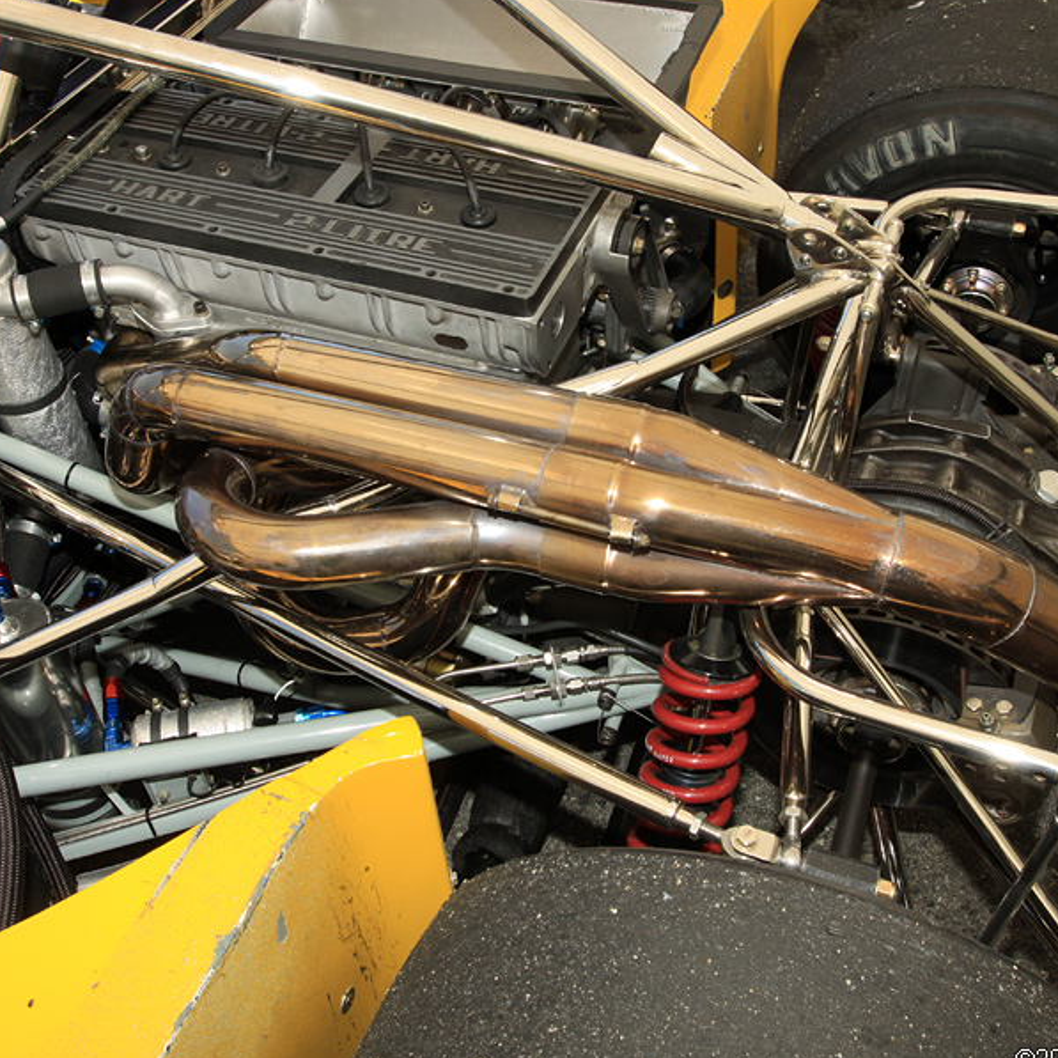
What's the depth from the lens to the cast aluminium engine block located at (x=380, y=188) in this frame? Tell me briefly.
I'd estimate 49.6 inches.
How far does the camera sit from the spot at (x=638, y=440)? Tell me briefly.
38.2 inches, roughly.
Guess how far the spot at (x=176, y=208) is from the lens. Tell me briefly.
It's about 49.7 inches away.
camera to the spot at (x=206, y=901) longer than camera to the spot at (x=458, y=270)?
No
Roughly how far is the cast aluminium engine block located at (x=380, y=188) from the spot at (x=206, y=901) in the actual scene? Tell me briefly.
Best guess: 24.6 inches.
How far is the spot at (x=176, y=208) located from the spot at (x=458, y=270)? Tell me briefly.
roughly 10.3 inches
